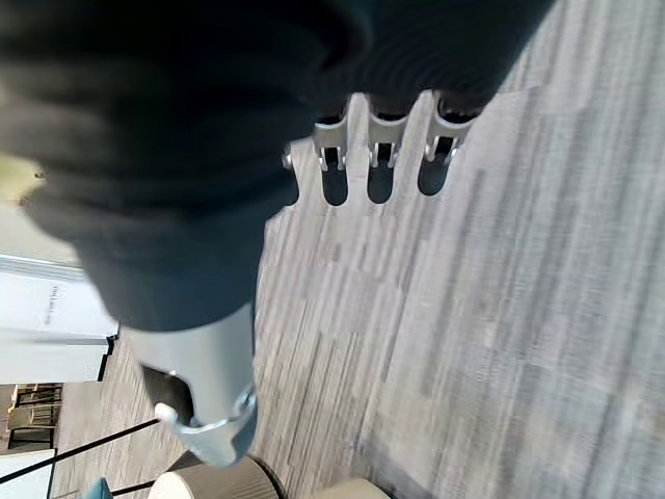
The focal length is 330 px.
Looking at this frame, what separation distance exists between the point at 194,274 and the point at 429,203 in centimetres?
72.2

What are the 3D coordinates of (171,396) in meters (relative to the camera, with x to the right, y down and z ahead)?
(-0.029, 0.026, 0.065)

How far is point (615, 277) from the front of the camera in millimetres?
481

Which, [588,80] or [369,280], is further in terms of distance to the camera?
[369,280]

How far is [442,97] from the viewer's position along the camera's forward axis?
3.69 inches

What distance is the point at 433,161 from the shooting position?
0.524 feet

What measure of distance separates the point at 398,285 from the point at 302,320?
32.5 cm

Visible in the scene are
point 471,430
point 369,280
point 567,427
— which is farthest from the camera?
point 369,280

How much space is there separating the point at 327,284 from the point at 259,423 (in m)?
0.50

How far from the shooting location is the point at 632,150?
0.49 meters

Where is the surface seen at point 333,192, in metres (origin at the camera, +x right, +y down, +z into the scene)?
(0.009, -0.042, 0.192)

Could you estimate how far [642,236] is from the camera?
0.47 meters

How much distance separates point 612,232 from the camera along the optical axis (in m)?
0.49

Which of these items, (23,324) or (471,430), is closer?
(471,430)

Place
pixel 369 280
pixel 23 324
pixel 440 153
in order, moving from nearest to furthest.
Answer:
pixel 440 153
pixel 369 280
pixel 23 324

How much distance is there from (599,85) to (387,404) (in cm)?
69.6

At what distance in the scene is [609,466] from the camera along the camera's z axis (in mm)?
454

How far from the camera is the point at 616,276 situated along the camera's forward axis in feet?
1.58

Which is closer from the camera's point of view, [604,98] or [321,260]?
[604,98]

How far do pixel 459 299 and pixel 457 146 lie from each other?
21.29 inches

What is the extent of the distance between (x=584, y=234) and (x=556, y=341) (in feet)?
0.57

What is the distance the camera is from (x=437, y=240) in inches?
27.05

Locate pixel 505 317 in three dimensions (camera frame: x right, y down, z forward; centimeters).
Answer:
(32.9, 9.3, 57.6)
